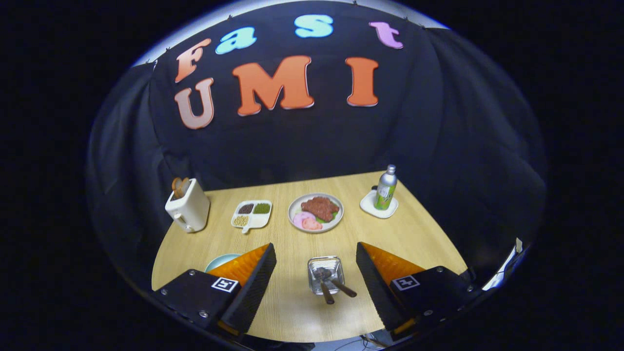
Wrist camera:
Operator: Tell me whether the cream toaster located at (188, 211) is closer to the camera than the pale blue-green plate located at (220, 261). Answer yes or no.
Robot: No
Operator: I'm trying to figure out if the white divided tray located at (251, 215) or the wooden table located at (419, 233) is closer to the camera. Which?
Robot: wooden table
Operator: I'm trying to figure out if the upright silver bottle located at (386, 188) or the round dish located at (315, 212) is closer to the camera. Which?
Robot: upright silver bottle
Operator: I'd like the distance from the camera to the point at (293, 121). Give it in m. No need to be exact. Just the number.
Robot: 0.68
Operator: How far into the scene is the point at (405, 97), counting from the camera, in m? No need to be exact. Just the number.
Robot: 0.62
Operator: depth of the point at (438, 123)
Give it in m. No need to be exact. Just the number.
Robot: 0.65
Operator: What's nearer the camera in this picture, the point at (388, 194) or the point at (257, 126)?
Robot: point at (388, 194)
